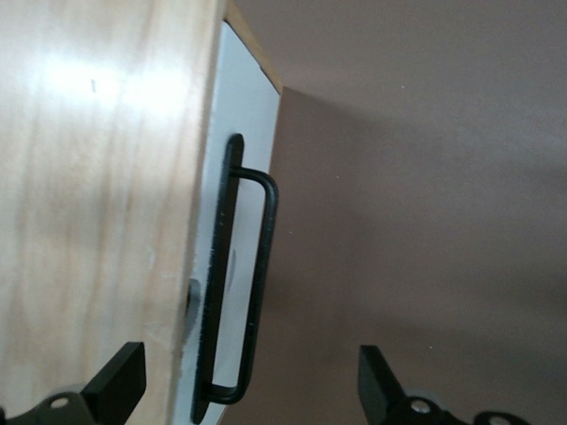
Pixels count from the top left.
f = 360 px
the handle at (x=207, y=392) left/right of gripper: left
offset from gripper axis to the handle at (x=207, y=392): 0.036 m left and 0.057 m down
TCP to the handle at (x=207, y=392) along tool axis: 0.078 m
